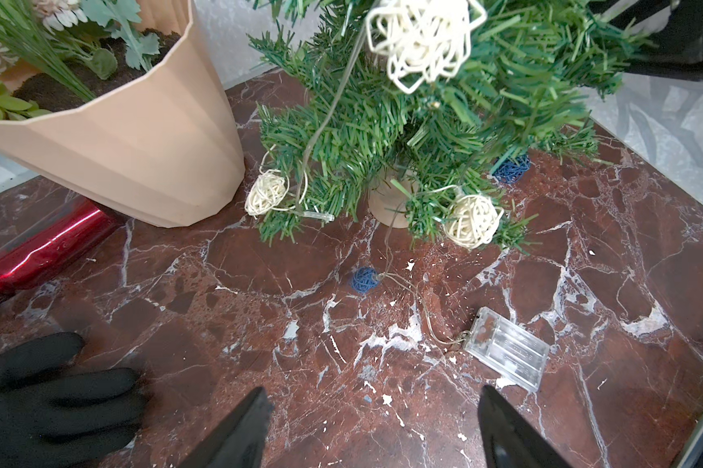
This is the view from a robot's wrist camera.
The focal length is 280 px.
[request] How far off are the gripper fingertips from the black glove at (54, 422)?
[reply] approx. 33.6 cm
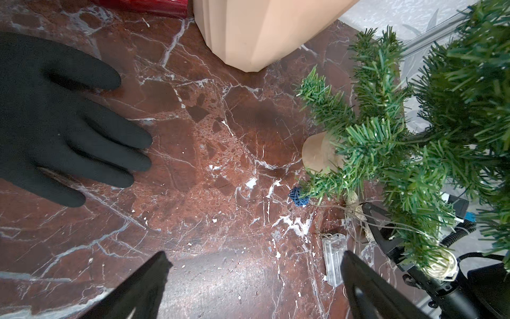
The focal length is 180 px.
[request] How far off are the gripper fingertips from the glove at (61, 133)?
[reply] approx. 21.2 cm
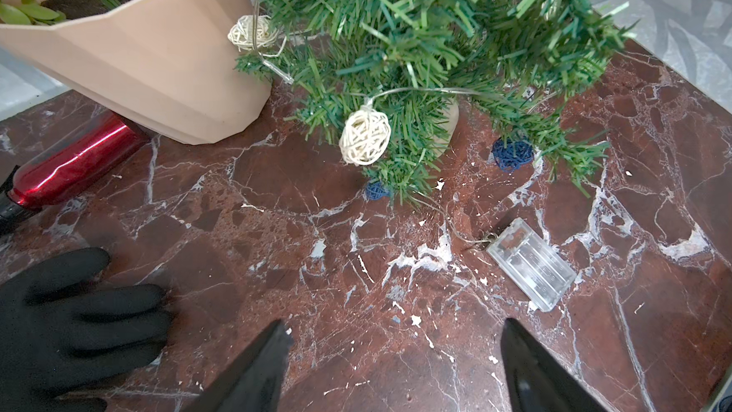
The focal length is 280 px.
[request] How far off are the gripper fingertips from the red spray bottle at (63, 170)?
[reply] approx. 40.3 cm
